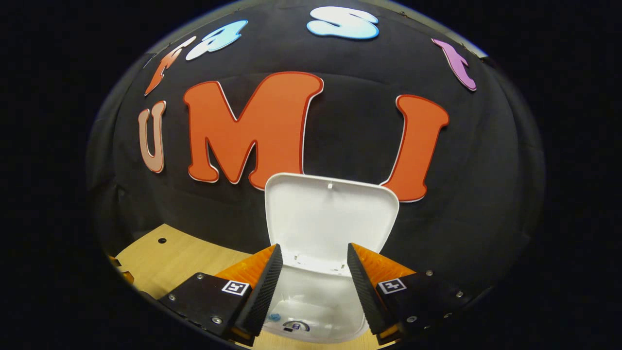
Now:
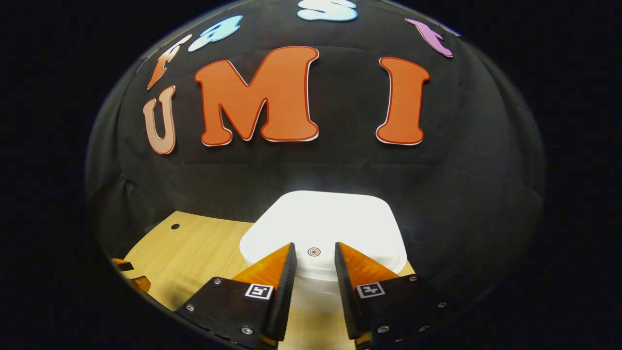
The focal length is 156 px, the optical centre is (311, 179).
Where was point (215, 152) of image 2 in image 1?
[203, 186]
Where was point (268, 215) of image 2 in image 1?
hidden
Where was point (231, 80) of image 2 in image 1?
[218, 110]
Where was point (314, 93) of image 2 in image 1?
[311, 140]
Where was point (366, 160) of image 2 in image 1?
hidden
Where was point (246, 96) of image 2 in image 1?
[234, 133]
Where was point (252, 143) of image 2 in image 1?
[241, 186]
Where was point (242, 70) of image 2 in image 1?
[232, 99]
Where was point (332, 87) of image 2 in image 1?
[333, 134]
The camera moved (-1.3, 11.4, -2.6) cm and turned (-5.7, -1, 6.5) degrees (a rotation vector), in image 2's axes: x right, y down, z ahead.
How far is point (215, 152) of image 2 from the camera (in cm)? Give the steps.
Same point in image 1: (203, 186)
Lens distortion: too large to triangulate
Depth ~ 40.9 cm
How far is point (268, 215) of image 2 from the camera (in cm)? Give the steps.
Same point in image 1: hidden, so can't triangulate
Depth ~ 23.4 cm
